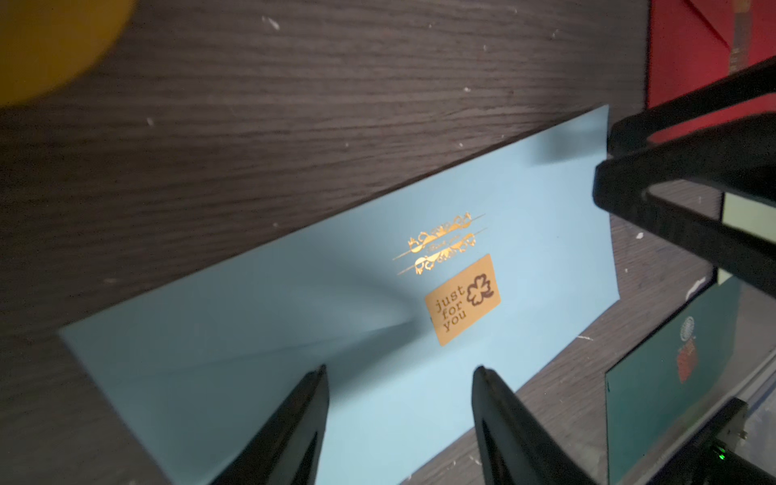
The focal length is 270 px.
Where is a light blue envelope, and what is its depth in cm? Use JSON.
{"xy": [294, 335], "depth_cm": 8.9}
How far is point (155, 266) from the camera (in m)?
0.071
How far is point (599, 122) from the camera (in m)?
0.137
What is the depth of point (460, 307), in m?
0.118
